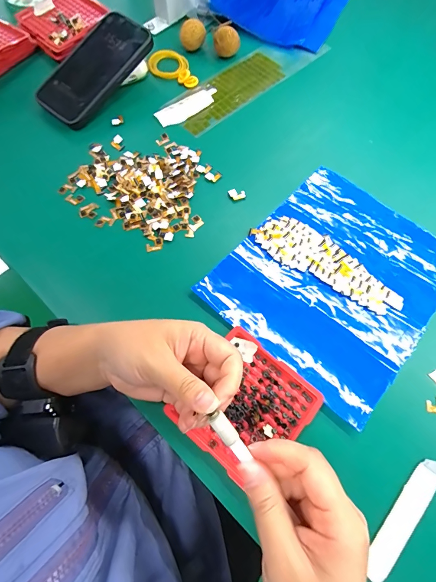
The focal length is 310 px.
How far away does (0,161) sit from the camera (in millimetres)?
377

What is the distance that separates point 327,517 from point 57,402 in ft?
0.718

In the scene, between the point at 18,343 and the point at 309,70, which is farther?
the point at 309,70

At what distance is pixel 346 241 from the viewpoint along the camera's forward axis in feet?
1.128

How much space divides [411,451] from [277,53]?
1.773ft

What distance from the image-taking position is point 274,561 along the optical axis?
16.9 centimetres

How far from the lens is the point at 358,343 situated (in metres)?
0.304

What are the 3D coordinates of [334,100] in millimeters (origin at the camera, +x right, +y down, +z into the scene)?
(166, -272, 450)

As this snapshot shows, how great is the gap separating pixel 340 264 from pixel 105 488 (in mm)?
301

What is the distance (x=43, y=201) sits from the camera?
360 millimetres

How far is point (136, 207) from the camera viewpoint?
350 millimetres

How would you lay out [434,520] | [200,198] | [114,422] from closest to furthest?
[434,520] < [114,422] < [200,198]

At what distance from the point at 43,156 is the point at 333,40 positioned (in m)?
0.461

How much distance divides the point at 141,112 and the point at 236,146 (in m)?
0.138

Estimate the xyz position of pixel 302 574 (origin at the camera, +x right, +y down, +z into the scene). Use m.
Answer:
(0.044, 0.147, 0.163)

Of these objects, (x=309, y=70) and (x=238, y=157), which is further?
(x=309, y=70)

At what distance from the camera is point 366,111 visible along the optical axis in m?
0.452

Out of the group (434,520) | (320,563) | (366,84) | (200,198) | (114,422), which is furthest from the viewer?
(366,84)

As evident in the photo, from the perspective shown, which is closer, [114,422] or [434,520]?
[434,520]

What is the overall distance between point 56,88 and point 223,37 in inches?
9.31

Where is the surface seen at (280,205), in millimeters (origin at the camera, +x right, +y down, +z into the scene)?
(72, -98, 362)

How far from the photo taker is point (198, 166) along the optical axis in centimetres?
37.9

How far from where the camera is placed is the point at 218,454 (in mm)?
254
